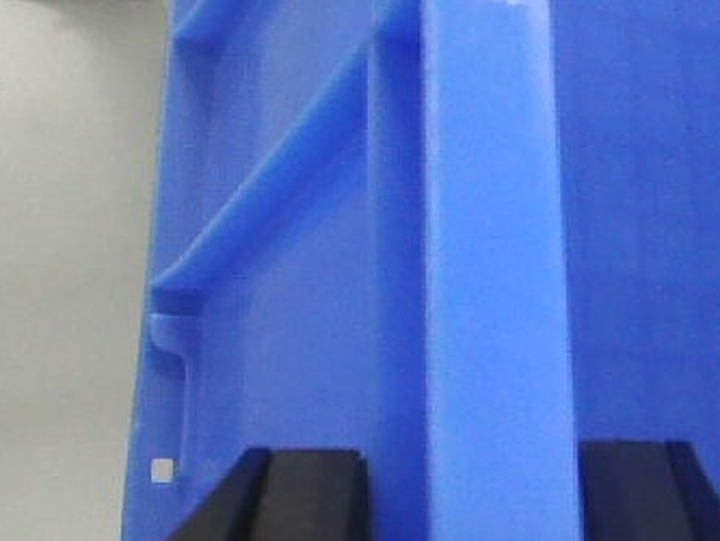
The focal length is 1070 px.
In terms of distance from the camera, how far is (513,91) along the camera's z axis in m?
0.101

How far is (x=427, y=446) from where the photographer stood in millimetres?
104

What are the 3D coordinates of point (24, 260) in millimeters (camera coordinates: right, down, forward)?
(-390, -12, 1275)

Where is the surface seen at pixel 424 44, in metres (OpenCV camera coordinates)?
(0.006, -0.022, 0.100)

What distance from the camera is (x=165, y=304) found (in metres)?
0.260

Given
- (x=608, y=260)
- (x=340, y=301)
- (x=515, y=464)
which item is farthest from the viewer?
(x=608, y=260)

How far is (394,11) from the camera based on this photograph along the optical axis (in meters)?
0.110

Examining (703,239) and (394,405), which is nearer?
(394,405)

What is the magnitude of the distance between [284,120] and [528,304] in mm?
84

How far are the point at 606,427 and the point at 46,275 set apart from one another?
1.088m

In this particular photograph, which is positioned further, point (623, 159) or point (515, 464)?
point (623, 159)

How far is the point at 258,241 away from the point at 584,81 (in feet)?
0.544

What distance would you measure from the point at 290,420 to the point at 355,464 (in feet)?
0.141

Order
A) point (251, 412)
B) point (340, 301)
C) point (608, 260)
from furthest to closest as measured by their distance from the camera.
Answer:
point (608, 260), point (251, 412), point (340, 301)

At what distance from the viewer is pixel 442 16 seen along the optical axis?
0.101m

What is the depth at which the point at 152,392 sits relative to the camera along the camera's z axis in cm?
25.0

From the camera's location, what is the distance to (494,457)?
0.323ft

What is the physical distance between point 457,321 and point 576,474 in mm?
19

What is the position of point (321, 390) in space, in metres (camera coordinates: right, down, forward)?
(-0.005, 0.016, 0.138)

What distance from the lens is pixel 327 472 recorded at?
10.7 cm

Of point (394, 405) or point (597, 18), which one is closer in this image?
point (394, 405)

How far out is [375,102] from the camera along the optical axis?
110mm
